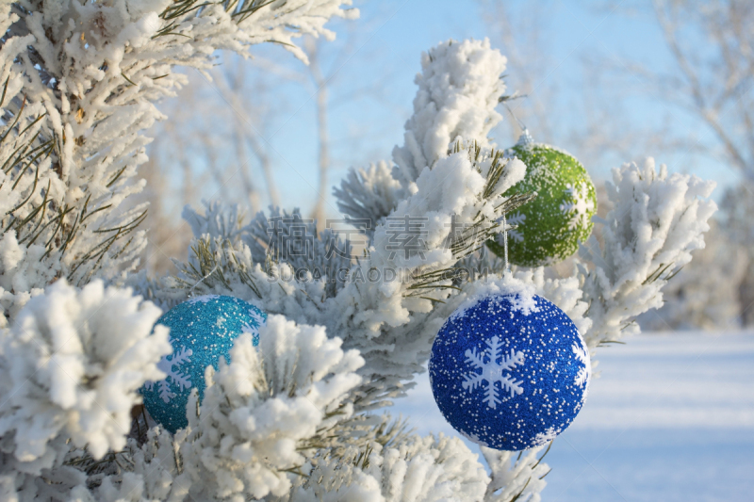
Measured along its longest side, the ornament hanging loop at 505,246 is about 34 mm.
The ornament hanging loop at 505,246 has a width of 3 mm.
The nearer to the camera, of the ornament hanging loop at 505,246 and the green christmas ornament ball at 549,207, is the ornament hanging loop.
To fit around the green christmas ornament ball at 549,207, the fingers should spread 76 mm.
